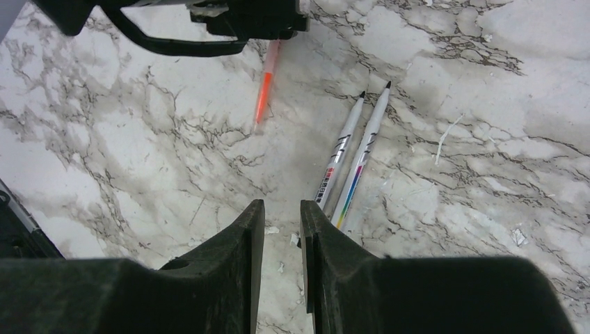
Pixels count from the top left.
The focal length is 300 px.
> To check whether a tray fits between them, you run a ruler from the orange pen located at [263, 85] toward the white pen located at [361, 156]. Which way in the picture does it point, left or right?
right
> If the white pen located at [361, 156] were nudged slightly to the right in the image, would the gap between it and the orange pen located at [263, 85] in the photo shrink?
no
